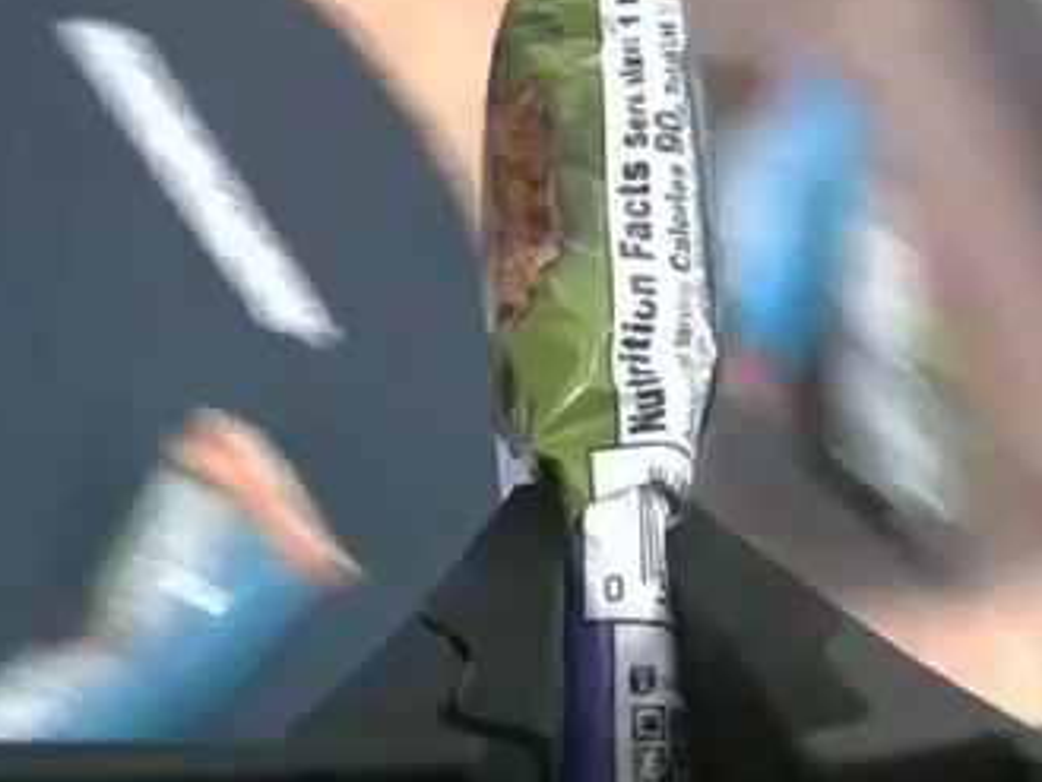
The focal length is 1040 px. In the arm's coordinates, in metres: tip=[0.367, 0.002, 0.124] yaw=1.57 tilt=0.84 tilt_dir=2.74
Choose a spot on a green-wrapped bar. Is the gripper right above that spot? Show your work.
Green-wrapped bar: at (606, 156)
Spot straight below the gripper: (290, 656)
Offset right in the image ~ -0.010 m (measured parallel to the ground, though from here the point appears right of the landing spot)
Offset up in the image ~ 0.029 m
Image right, in the arm's axes = (cos(yaw), sin(yaw)) = (cos(1.57), sin(1.57)) = (0.001, 1.000)
Image up, in the arm's axes = (-sin(yaw), cos(yaw)) = (-1.000, 0.001)
Move = offset right * image right + offset up * image up = -0.010 * (0.001, 1.000) + 0.029 * (-1.000, 0.001) = (-0.029, -0.010) m
Target = tip + move = (0.367, 0.002) + (-0.029, -0.010) = (0.338, -0.008) m
Length of the move = sqrt((-0.029)**2 + (-0.010)**2) = 0.031 m
Lined up (within 0.02 m)? 0.031 >= 0.02, so no
